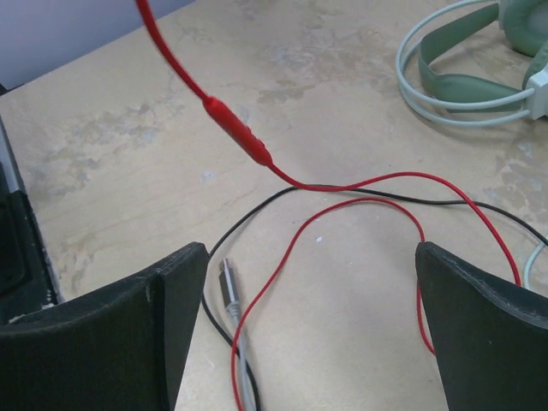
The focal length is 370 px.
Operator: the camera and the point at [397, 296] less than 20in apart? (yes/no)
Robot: yes
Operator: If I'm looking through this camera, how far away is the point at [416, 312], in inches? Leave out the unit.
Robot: 11.8
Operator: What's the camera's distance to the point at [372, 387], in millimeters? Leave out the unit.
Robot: 279
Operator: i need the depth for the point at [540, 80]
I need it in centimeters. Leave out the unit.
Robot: 31.8
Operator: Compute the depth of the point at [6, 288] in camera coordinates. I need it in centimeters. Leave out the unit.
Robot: 38.6
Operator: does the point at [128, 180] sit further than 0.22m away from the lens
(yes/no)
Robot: yes
